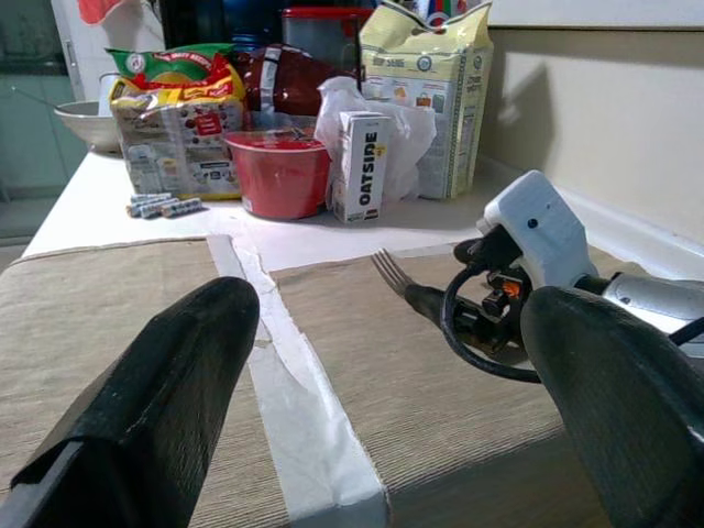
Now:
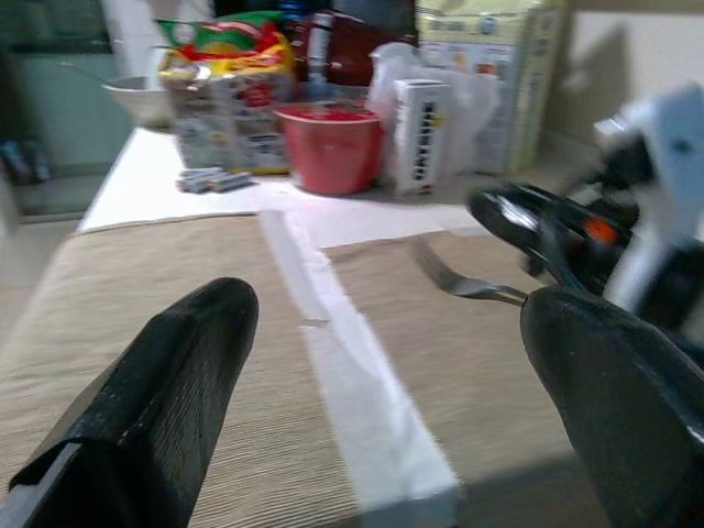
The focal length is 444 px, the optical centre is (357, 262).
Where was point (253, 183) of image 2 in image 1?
[203, 208]
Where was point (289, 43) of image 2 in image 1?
[240, 75]
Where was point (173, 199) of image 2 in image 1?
[122, 224]
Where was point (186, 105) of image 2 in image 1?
[137, 132]
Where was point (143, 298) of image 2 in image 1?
[86, 323]
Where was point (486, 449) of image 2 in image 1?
[411, 455]
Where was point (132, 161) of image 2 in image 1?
[81, 186]
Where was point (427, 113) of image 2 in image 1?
[369, 143]
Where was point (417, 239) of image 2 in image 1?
[361, 261]
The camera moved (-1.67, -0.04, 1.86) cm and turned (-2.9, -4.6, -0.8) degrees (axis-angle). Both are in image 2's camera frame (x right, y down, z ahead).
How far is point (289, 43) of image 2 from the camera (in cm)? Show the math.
In image 1: (240, 75)
Lens distortion: small
With the camera's turn undone = (240, 75) rotated by (2.9, 4.6, 0.8) degrees = (278, 50)
Shift in x = 278 - 289 = -11 px
Pixels from centre = 278 - 357 = -79 px
Depth = (focal length * move right - pixels from centre * move ahead) / shift = (444 * (-1.67) - (-79) * 1.86) / (-11) = (-741.48 - (-146.94)) / (-11) = -594.54 / (-11) = 54.0 cm
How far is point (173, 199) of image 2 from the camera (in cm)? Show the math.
In image 1: (122, 224)
Lens distortion: small
With the camera's turn undone = (122, 224) rotated by (2.9, 4.6, 0.8) degrees = (165, 200)
Shift in x = 165 - 173 = -8 px, too small to triangulate
Depth: about 47.2 cm
